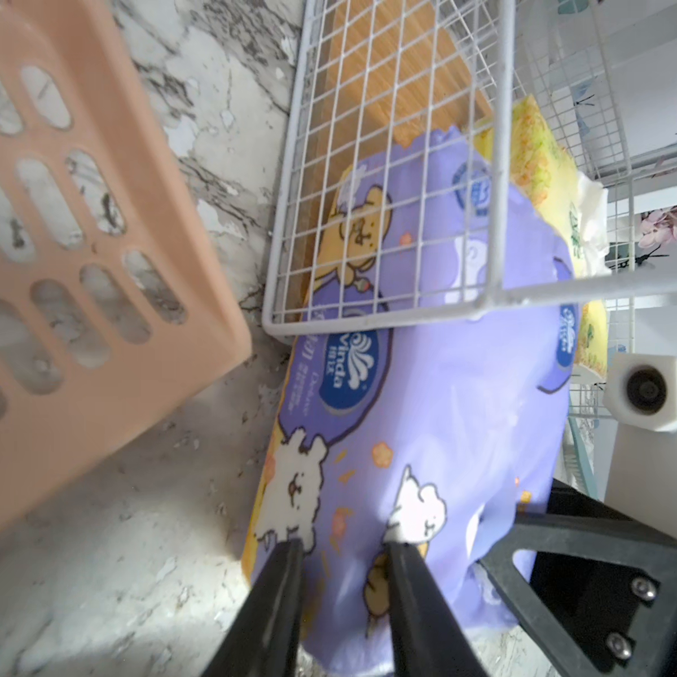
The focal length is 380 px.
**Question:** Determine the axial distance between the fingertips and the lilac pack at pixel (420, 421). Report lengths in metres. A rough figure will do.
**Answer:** 0.01 metres.

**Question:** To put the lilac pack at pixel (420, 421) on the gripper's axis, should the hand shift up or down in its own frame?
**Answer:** Up.

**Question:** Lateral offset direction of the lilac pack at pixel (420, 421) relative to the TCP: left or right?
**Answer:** Right.

